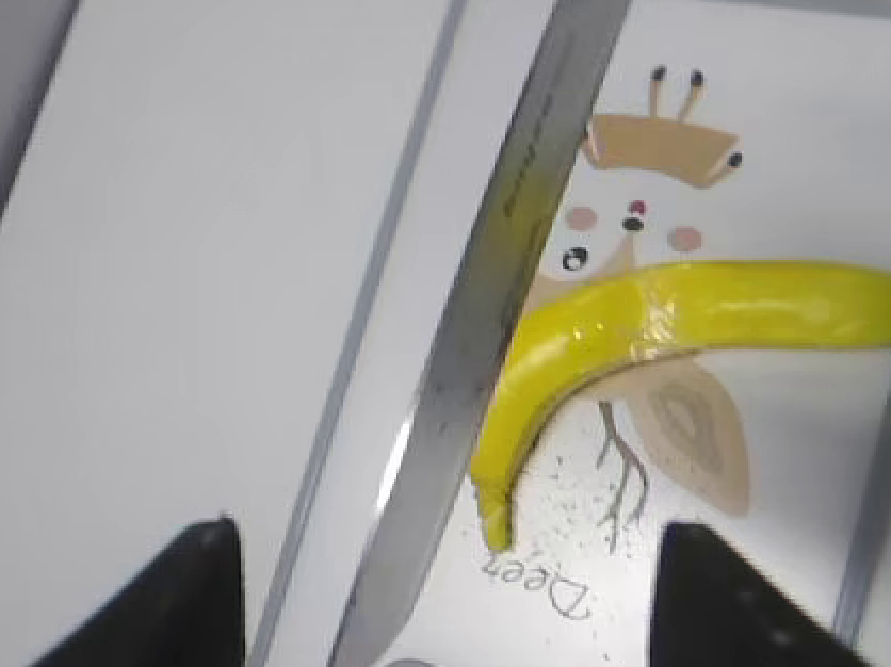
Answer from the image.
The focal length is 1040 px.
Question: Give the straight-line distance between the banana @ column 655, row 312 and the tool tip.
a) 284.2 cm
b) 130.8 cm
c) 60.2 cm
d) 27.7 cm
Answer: d

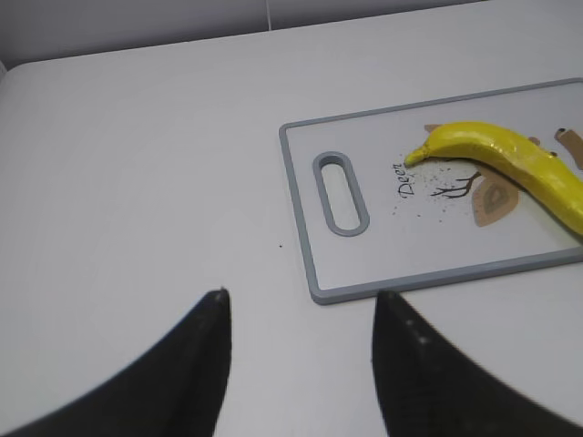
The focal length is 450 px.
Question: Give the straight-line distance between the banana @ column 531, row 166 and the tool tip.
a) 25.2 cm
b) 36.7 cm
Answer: b

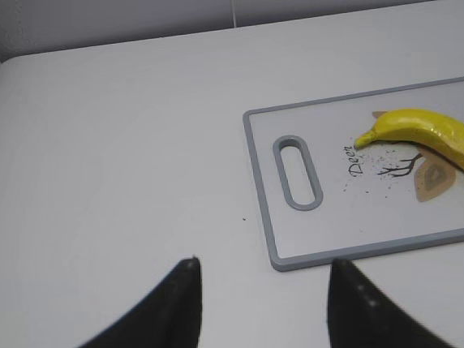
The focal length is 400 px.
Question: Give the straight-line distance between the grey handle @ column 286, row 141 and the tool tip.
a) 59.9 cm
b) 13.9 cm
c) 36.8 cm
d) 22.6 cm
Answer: c

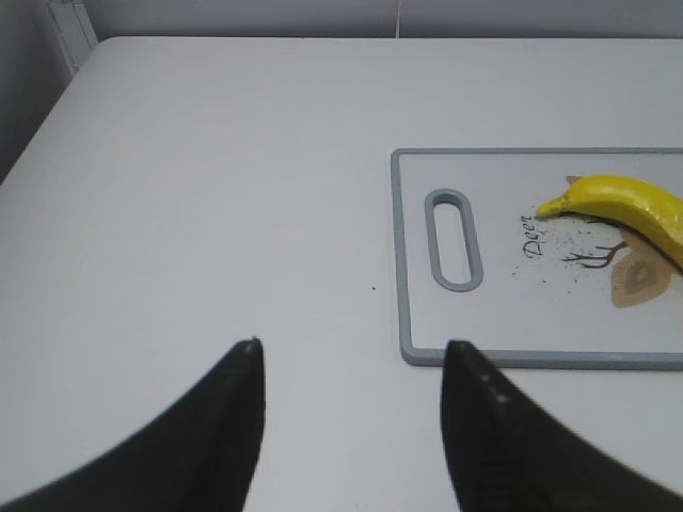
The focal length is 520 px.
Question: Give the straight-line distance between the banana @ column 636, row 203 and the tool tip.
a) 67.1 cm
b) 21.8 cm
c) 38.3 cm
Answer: c

